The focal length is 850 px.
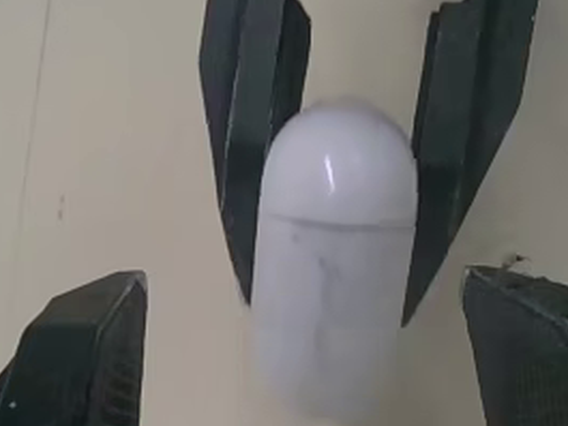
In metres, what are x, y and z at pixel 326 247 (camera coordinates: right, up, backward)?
(0.005, -0.005, -0.110)

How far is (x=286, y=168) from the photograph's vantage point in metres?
0.112

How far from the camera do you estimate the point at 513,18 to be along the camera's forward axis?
0.135 m

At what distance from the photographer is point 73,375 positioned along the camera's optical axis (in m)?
0.071

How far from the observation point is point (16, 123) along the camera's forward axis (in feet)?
1.260

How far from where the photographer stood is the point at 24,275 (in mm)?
316

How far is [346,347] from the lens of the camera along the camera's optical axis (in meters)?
0.118

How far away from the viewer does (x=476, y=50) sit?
13.4 centimetres

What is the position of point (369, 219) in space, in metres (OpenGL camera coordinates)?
(0.011, -0.001, -0.110)

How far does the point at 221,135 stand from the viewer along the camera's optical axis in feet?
0.451

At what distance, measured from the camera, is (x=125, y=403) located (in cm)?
8.2

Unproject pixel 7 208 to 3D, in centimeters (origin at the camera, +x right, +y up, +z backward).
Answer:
(-11.7, 0.2, -34.9)
